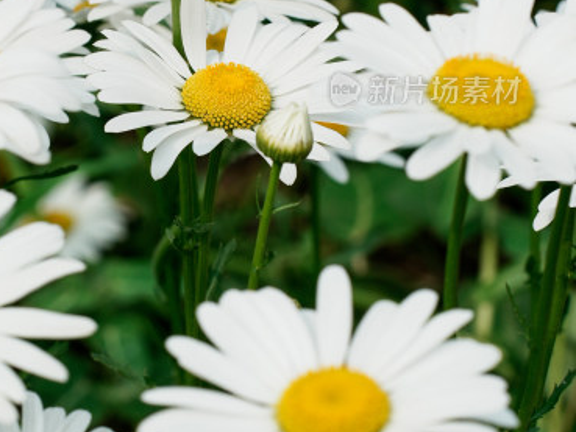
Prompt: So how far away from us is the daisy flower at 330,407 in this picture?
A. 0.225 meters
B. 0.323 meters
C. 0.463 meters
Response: B

